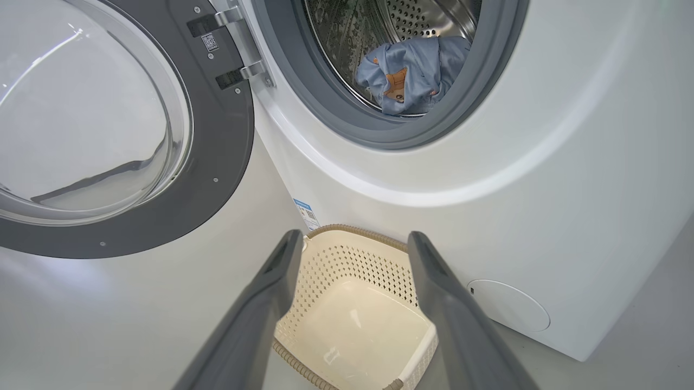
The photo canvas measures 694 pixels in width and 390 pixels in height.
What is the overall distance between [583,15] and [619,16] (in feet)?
0.059

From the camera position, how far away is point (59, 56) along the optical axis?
0.281 meters

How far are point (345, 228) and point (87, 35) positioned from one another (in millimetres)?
428

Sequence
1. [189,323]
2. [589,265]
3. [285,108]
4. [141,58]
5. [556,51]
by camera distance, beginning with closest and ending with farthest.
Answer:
[556,51], [589,265], [141,58], [285,108], [189,323]

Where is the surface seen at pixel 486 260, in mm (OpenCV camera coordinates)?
(164, 74, 305)

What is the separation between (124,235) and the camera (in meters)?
0.422

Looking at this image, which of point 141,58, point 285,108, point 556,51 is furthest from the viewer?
point 285,108

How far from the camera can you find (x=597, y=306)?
0.795 ft

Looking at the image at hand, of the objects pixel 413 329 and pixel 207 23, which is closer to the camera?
pixel 207 23

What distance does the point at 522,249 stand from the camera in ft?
0.859

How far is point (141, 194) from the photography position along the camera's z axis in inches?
15.36

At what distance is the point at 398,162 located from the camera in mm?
333

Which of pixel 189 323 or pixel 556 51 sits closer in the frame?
pixel 556 51

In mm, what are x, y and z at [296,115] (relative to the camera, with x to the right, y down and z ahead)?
(-77, -128, 416)

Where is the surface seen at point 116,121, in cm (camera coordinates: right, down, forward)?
(-29.8, -9.9, 33.4)

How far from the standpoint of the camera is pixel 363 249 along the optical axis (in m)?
0.468

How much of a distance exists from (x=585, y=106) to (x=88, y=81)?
492 millimetres

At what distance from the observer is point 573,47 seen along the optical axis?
0.160 m

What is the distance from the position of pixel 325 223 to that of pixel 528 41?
1.517 ft

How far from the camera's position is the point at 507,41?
18.3cm

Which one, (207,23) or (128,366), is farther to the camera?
(128,366)

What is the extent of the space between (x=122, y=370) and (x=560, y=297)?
71.9cm

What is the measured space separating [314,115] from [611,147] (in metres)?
0.328
